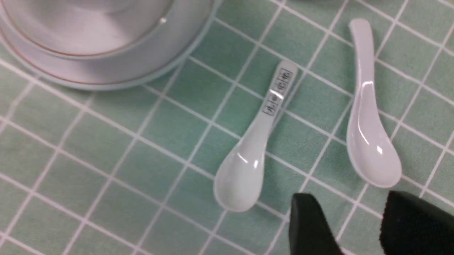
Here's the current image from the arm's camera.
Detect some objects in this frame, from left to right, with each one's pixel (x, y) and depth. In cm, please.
white bowl: [62, 28], 25.1 cm
white plate: [189, 20], 25.7 cm
white ceramic spoon: [238, 183], 25.3 cm
white ceramic spoon: [373, 156], 26.2 cm

